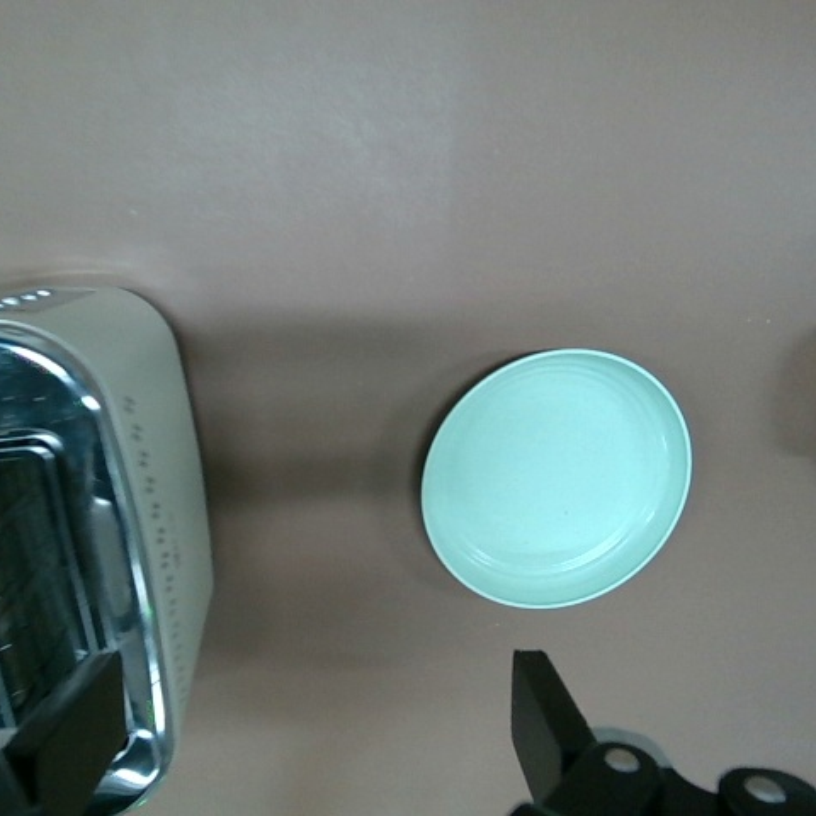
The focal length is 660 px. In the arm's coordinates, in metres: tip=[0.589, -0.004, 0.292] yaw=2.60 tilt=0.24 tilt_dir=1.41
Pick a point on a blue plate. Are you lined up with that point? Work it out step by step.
Blue plate: pixel (555, 483)
Going straight down, the gripper lands at: (306, 371)
Error right in the picture: about 0.179 m
Error up in the picture: about -0.091 m
Picture right, in the arm's axes = (cos(yaw), sin(yaw)) = (cos(2.60), sin(2.60)) = (-0.857, 0.516)
Picture up, in the arm's axes = (-sin(yaw), cos(yaw)) = (-0.516, -0.857)
Move = error right * picture right + error up * picture up = 0.179 * (-0.857, 0.516) + (-0.091) * (-0.516, -0.857) = (-0.106, 0.170) m
Goal = tip + move = (0.589, -0.004) + (-0.106, 0.170) = (0.483, 0.166) m
Length of the move = sqrt((-0.106)^2 + 0.170^2) = 0.200 m
Lined up (within 0.02 m)? 0.200 >= 0.02, so no
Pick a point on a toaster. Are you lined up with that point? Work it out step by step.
Toaster: pixel (7, 463)
Going straight down, the gripper lands at: (306, 371)
Error right in the picture: about -0.131 m
Error up in the picture: about 0.006 m (measured parallel to the ground, though from here the point appears below the landing spot)
Picture right, in the arm's axes = (cos(yaw), sin(yaw)) = (cos(2.60), sin(2.60)) = (-0.857, 0.516)
Picture up, in the arm's axes = (-sin(yaw), cos(yaw)) = (-0.516, -0.857)
Move = error right * picture right + error up * picture up = -0.131 * (-0.857, 0.516) + 0.006 * (-0.516, -0.857) = (0.109, -0.073) m
Goal = tip + move = (0.589, -0.004) + (0.109, -0.073) = (0.698, -0.077) m
Length of the move = sqrt(0.109^2 + (-0.073)^2) = 0.131 m
Lined up (within 0.02 m)? 0.131 >= 0.02, so no
